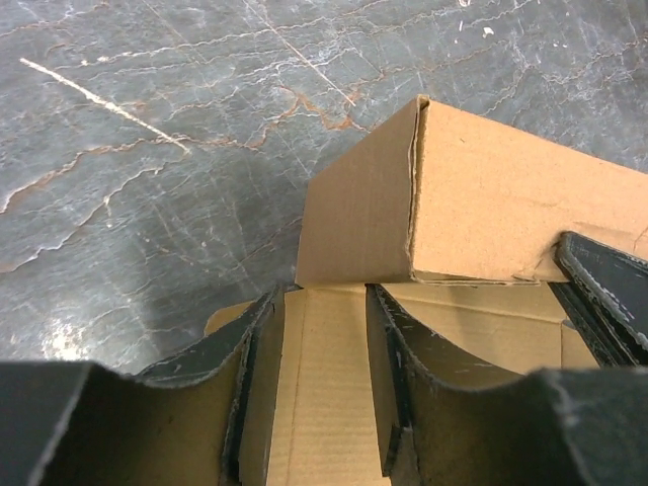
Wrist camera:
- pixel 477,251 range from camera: 11.7cm
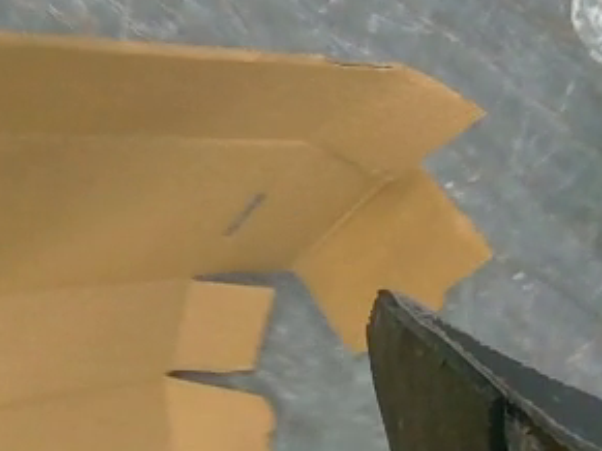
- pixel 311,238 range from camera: 36.9cm
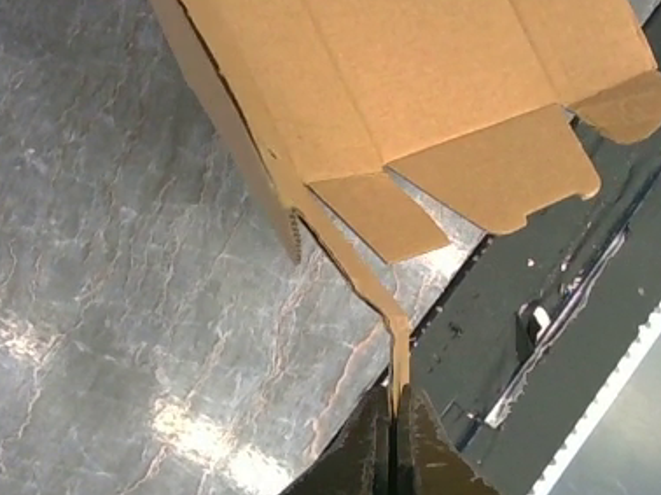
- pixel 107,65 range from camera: 29.3cm
